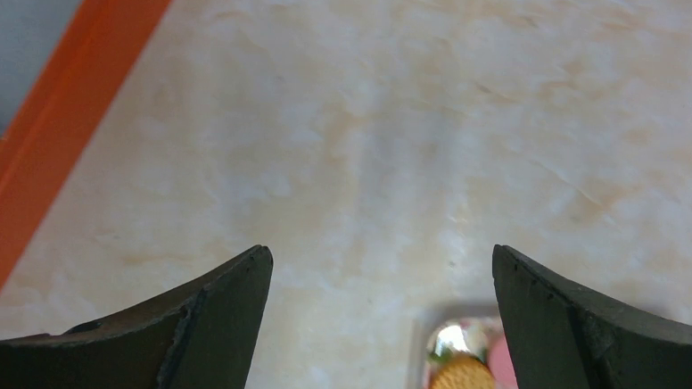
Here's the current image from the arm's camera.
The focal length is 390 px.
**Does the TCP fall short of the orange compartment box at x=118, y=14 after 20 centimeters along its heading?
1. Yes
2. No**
2

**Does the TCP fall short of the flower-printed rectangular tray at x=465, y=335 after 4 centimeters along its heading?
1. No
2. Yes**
1

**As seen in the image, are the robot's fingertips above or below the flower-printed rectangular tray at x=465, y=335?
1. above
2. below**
1

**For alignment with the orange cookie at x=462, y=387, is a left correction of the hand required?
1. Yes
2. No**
2

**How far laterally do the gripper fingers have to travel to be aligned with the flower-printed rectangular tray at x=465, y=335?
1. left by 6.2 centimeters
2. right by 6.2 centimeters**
2

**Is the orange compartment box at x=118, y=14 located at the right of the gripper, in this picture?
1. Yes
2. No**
2

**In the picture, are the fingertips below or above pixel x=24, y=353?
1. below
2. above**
2

